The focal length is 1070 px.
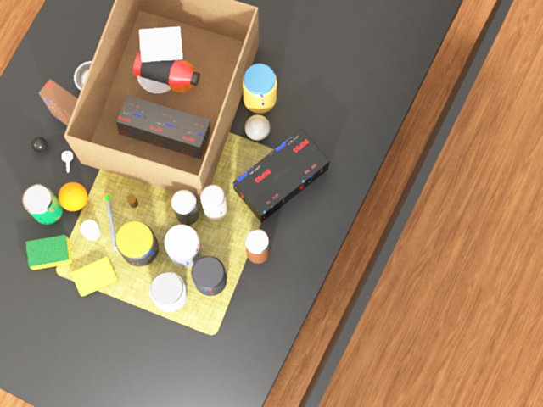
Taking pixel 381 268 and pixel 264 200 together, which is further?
pixel 264 200

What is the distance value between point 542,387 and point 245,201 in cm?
132.6

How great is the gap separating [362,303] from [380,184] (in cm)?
144.4

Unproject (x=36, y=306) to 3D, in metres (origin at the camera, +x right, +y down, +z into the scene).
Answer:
(-0.526, 0.230, 2.400)

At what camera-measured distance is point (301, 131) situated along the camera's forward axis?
2417 millimetres

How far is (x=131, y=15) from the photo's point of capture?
2.49 m

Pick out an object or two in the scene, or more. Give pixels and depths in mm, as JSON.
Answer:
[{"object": "box", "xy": [281, 175], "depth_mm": 2394}]

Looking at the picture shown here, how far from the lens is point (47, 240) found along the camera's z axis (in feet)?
7.85

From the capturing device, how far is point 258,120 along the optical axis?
7.999 feet

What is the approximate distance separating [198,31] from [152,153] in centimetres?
31.5

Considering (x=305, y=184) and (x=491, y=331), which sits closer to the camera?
(x=305, y=184)

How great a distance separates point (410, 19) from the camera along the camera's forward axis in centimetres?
255.8

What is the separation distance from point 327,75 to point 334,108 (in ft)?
0.27

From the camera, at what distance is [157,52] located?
7.716 ft

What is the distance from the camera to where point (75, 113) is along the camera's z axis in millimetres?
2271

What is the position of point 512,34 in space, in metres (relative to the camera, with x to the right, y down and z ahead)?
(0.783, -0.551, 3.498)

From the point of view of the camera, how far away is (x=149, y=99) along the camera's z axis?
8.217ft

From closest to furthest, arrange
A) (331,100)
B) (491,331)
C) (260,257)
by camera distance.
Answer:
(260,257)
(331,100)
(491,331)
